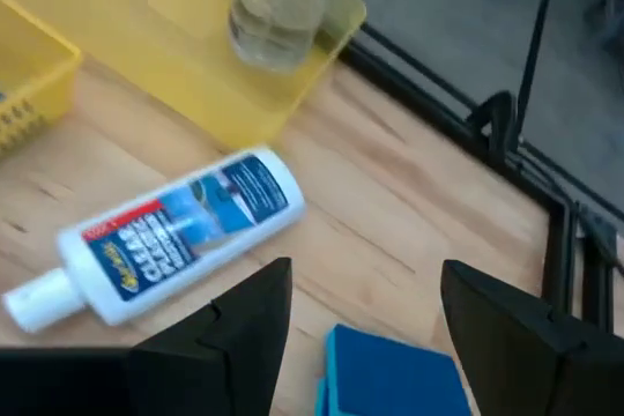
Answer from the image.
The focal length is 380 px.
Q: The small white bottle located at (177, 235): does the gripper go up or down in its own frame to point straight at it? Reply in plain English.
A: In gripper coordinates, the vertical direction toward the small white bottle located at (177, 235) is down.
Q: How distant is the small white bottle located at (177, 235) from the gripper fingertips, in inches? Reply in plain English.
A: The gap from the gripper tips to the small white bottle located at (177, 235) is around 6.5 in.
